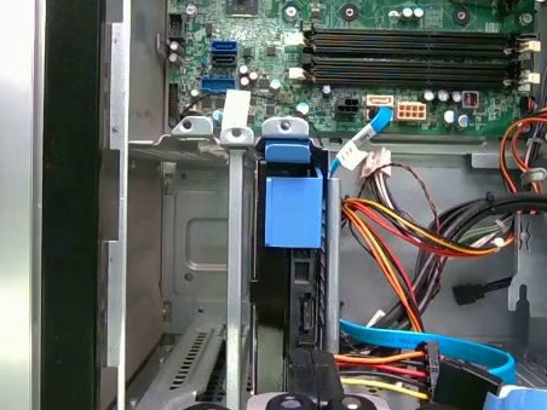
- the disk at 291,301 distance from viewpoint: 7.3 inches
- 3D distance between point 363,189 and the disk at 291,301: 6.2 inches
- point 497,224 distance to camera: 12.1 inches
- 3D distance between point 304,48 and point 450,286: 7.6 inches
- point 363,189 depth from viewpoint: 12.8 inches
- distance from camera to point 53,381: 6.5 inches
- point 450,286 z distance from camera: 13.2 inches
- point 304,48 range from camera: 12.0 inches
